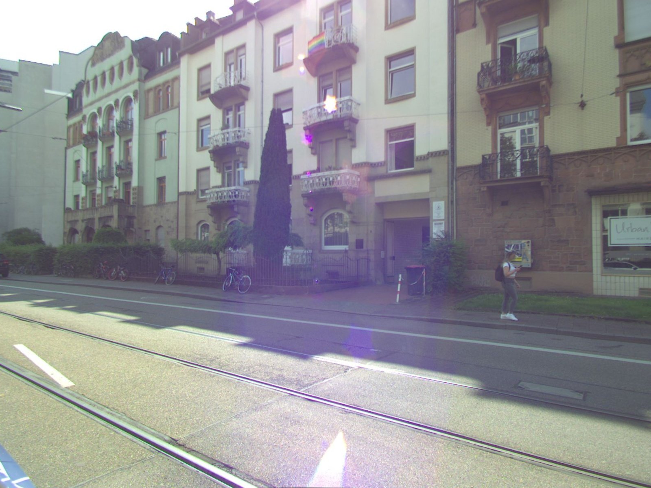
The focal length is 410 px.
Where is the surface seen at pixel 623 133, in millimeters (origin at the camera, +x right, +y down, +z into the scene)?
(10189, -3675, 14315)

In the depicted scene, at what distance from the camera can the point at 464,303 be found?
11.8 meters

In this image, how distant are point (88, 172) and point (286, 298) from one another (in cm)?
3201

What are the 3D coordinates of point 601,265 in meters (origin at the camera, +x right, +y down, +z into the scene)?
(9.60, 0.74, 14.56)

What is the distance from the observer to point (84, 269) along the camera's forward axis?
24674 mm

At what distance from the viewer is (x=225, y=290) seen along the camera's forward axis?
55.1 feet

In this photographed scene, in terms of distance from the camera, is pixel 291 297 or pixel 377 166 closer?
pixel 291 297

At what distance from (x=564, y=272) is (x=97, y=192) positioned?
36.1 meters

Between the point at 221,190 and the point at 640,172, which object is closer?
the point at 640,172

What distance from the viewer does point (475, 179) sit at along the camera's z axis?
17.1m

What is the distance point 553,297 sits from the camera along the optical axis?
12976mm

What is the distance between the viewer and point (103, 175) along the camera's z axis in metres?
35.4

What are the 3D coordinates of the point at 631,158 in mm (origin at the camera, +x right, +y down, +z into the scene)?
(10325, -2808, 14125)

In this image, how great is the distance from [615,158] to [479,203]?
465 centimetres

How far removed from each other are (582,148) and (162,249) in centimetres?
2468

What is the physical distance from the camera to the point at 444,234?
17040 millimetres

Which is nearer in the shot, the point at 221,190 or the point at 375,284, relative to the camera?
the point at 375,284

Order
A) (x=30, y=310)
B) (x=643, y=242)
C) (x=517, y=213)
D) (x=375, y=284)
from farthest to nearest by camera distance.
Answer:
(x=375, y=284)
(x=517, y=213)
(x=643, y=242)
(x=30, y=310)

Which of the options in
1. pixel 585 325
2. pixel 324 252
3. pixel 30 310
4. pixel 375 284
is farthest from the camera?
pixel 324 252

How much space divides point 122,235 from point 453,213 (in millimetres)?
21547

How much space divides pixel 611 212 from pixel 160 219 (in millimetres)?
27729

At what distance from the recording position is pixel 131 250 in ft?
84.9

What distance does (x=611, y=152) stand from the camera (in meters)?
14.5
